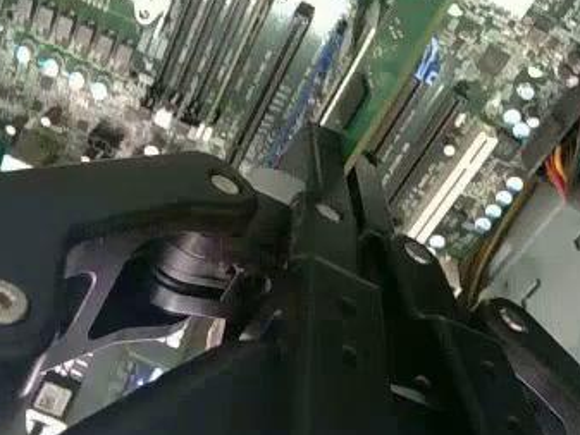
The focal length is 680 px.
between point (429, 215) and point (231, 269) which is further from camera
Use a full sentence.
Of point (429, 215) and point (231, 269), the camera is farther from point (429, 215).
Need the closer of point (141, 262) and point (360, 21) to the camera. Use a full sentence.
The nearer to the camera, of point (141, 262) and point (360, 21), is point (141, 262).
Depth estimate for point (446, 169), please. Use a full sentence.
The estimated depth of point (446, 169) from the camera is 33.6cm.
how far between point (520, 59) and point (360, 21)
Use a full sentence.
The straight-line distance between point (520, 59) and point (360, 21) is 8.2cm.
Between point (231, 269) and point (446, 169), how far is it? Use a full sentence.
In the real scene, point (446, 169) and point (231, 269) are separated by 24.1cm, point to point.
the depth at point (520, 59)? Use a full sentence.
The camera sees point (520, 59) at a depth of 30.7cm.
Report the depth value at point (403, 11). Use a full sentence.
Measured from the camera, point (403, 11) is 16.6cm away.
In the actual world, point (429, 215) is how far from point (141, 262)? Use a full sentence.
Point (429, 215) and point (141, 262) are 25.0cm apart.
